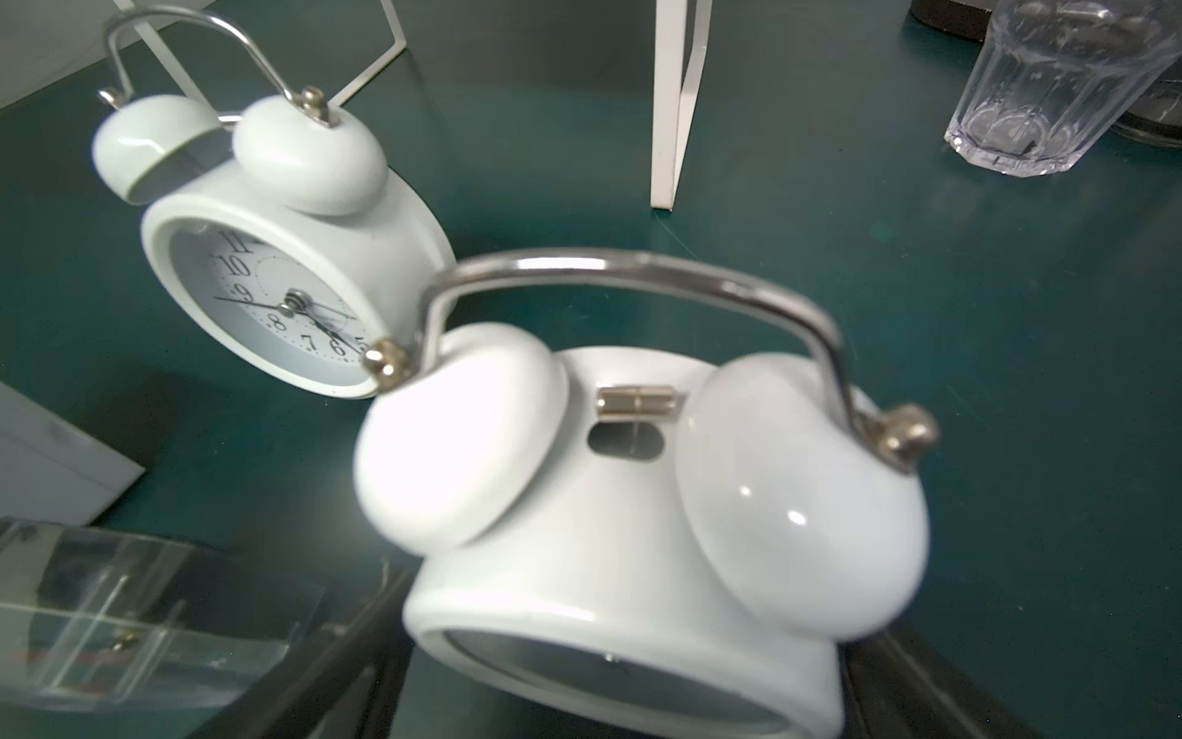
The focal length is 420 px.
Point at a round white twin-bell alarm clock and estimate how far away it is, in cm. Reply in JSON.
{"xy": [662, 519], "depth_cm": 6.7}
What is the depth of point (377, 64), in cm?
37.9
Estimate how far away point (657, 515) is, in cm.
6.7
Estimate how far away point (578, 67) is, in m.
0.361
